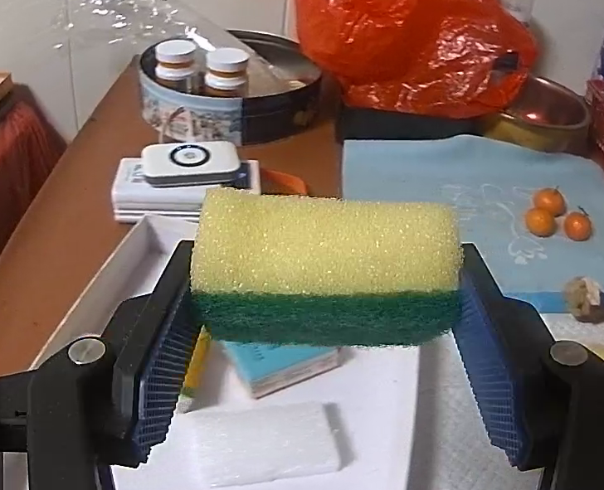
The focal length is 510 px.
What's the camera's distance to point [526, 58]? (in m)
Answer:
0.585
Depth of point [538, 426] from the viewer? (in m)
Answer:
0.068
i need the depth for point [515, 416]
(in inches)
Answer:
2.8
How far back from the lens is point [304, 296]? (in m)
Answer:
0.103
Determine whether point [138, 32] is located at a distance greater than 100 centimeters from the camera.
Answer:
Nope.
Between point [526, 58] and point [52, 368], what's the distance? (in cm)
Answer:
66.0
